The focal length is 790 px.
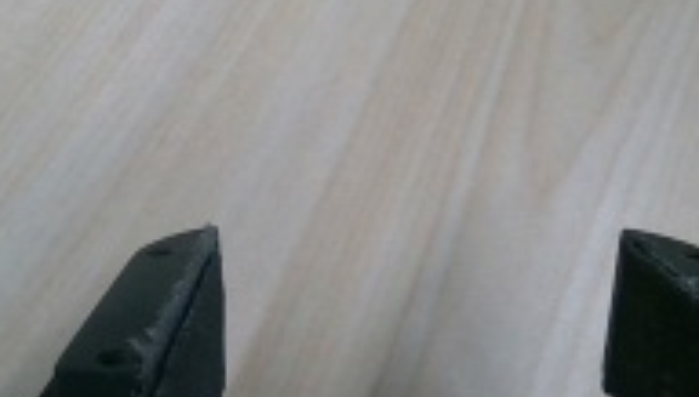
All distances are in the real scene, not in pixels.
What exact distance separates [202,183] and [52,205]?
0.03 metres

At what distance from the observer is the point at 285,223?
13.8 cm

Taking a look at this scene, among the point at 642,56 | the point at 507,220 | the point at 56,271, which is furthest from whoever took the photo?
the point at 642,56

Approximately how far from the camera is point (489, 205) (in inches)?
5.81

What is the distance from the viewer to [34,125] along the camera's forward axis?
0.14 meters

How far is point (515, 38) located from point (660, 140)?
0.04 m

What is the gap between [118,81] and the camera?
0.14 m

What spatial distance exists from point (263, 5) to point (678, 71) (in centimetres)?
8.9

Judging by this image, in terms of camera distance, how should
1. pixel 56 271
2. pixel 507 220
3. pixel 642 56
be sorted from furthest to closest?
1. pixel 642 56
2. pixel 507 220
3. pixel 56 271

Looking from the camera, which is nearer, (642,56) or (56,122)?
(56,122)

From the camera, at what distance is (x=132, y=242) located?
0.431 ft

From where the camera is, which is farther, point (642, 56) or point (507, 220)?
point (642, 56)

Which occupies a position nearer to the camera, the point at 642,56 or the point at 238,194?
the point at 238,194

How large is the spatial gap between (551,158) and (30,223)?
9.6 centimetres

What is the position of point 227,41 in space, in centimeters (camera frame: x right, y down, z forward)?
(-2.3, -2.9, 15.1)

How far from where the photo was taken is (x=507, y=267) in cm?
14.3

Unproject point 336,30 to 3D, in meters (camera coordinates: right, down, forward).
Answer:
(-0.002, -0.033, 0.157)

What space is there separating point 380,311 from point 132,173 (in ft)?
0.16

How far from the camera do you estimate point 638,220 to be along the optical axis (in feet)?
0.50

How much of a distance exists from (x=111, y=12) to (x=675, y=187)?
0.375 feet

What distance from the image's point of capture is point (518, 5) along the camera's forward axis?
0.555 ft

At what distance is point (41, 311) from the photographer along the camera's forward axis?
0.406 ft

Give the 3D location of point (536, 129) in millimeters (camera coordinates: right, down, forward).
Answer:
(37, -14, 157)
